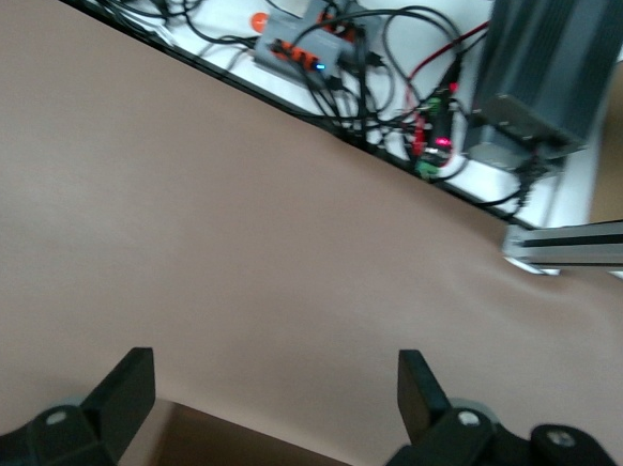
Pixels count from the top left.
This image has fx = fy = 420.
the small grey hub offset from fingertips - Right: 1.3 centimetres, up: 23.1 centimetres, forward: 34.9 centimetres.
